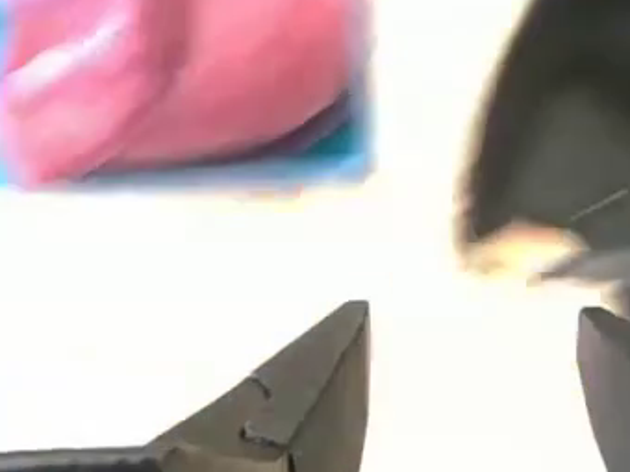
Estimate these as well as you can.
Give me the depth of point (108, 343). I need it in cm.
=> Looks like 37.4 centimeters.
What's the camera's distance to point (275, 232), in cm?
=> Somewhere near 35.1 centimeters.
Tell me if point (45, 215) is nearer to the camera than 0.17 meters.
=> nope
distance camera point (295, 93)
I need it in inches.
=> It's roughly 12.2 inches from the lens.
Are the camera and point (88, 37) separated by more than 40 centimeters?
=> nope
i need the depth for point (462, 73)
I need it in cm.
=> 32.8 centimeters or so.
